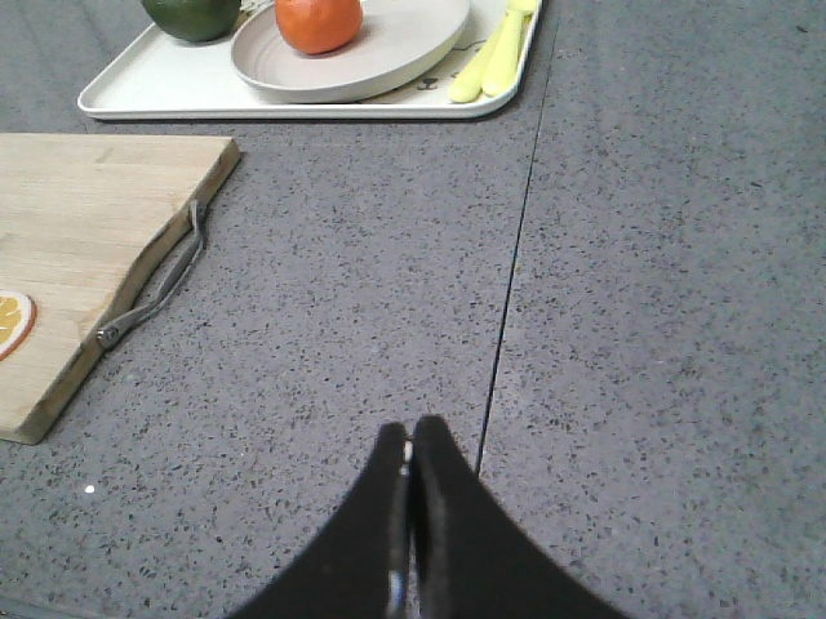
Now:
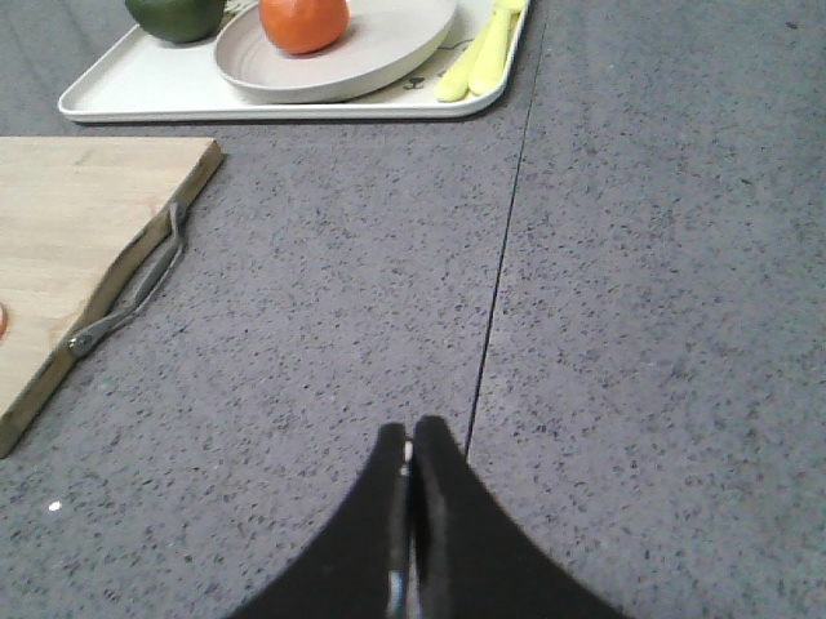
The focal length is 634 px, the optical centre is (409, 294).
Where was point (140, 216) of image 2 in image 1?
[161, 212]
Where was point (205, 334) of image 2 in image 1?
[228, 327]
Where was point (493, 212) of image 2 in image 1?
[506, 212]
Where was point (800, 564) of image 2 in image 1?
[802, 552]
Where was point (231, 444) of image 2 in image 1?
[256, 432]
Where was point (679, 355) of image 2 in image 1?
[688, 353]
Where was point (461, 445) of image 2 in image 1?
[472, 439]
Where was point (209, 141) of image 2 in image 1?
[227, 139]
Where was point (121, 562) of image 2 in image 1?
[155, 542]
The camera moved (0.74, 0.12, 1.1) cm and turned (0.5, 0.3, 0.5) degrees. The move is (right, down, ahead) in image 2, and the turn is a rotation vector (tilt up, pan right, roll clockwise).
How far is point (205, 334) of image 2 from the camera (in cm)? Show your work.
In image 1: (228, 327)
Lens distortion: small
Without the rotation = (228, 327) rotated by (-0.5, -0.3, -0.5) degrees = (225, 334)
Shift in x = 225 - 205 = 20 px
Pixels from centre = 225 - 409 = -184 px
Depth = (focal length * move right - pixels from centre * move ahead) / shift = (634 * 0.74 - (-184) * 1.1) / 20 = (469.16 - (-202.4)) / 20 = 671.56 / 20 = 33.6 cm
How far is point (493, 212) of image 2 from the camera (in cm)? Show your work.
In image 1: (506, 212)
Lens distortion: small
Without the rotation = (506, 212) rotated by (-0.5, -0.3, -0.5) degrees = (502, 217)
Shift in x = 502 - 493 = 9 px, too small to triangulate
Estimated depth ~ 36.9 cm
